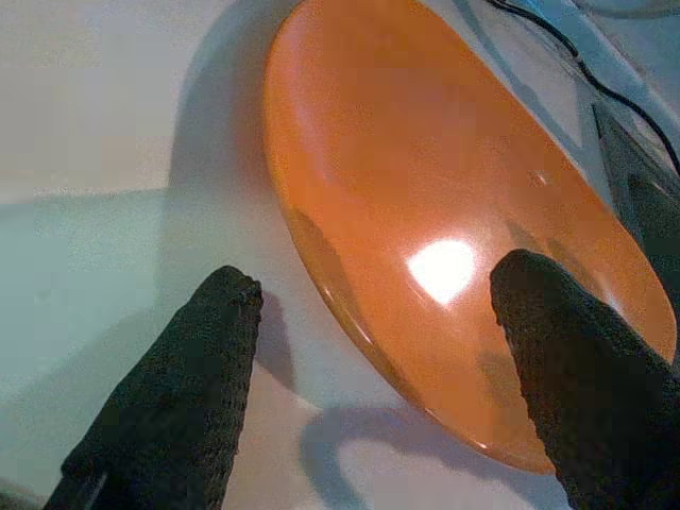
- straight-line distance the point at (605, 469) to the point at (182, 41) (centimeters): 16.1
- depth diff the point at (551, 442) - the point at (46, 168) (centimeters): -2.5
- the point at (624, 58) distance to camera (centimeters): 45.8
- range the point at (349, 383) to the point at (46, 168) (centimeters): 9.4
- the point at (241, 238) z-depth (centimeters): 12.3
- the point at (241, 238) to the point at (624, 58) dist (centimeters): 51.3
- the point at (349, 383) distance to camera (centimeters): 12.1
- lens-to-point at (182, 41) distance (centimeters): 14.4
